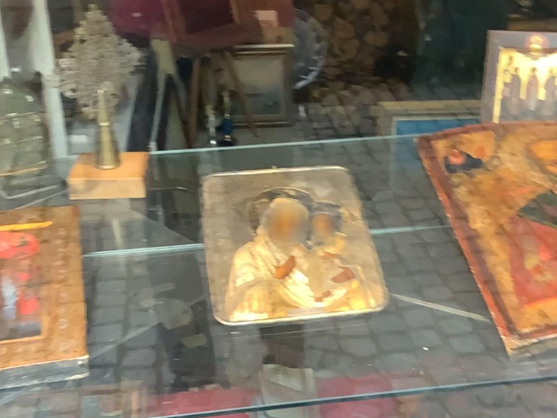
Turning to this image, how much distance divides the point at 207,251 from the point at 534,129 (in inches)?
13.1

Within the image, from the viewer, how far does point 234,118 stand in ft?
2.33

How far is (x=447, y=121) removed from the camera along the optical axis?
78cm

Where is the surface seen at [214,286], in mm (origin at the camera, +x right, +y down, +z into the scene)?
(-64, 77, 816)

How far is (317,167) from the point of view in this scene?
29.3 inches

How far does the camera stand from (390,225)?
0.79 metres

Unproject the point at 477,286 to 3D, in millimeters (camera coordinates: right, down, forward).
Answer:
(210, 81, 852)

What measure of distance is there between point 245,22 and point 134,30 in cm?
9

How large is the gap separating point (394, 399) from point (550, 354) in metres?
0.19

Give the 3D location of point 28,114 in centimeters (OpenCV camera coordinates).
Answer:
(-21, -8, 68)

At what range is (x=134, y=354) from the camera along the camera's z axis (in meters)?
0.89

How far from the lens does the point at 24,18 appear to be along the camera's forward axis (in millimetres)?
641

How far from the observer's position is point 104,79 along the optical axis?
68 centimetres

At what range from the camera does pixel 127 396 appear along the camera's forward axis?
87cm

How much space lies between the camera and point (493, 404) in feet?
3.05
